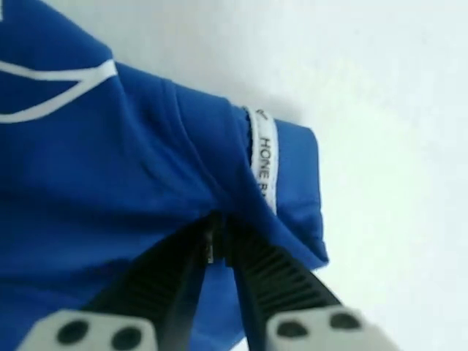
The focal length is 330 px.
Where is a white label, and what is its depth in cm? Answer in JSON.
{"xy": [265, 168], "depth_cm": 12.2}
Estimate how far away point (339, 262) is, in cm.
15.1
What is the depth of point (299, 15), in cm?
11.8
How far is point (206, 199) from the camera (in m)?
0.129
